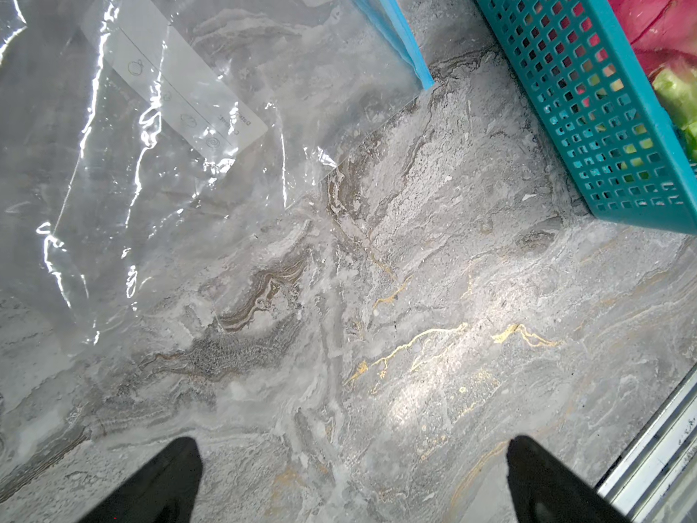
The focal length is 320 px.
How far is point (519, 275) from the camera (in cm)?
29.6
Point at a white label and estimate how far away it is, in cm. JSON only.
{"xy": [146, 51], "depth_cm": 24.1}
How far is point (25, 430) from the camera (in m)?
0.227
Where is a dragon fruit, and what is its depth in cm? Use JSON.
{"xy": [677, 35], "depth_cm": 23.1}
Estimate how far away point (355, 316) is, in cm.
26.8
